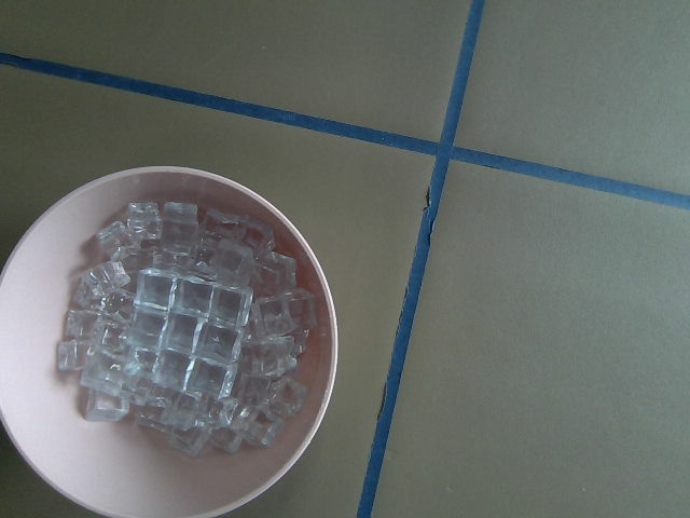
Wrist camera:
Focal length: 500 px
Query: How far from the camera would you say pixel (x=114, y=72) is? Round it.
Result: Approximately 0.39 m.
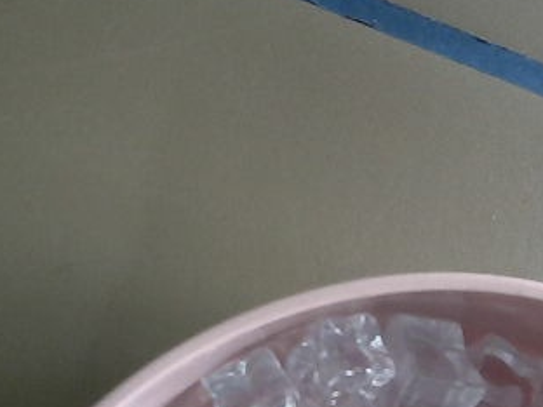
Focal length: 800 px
Query: How far from the camera would you say pixel (x=119, y=133) is? Round it.
Result: Approximately 0.26 m.
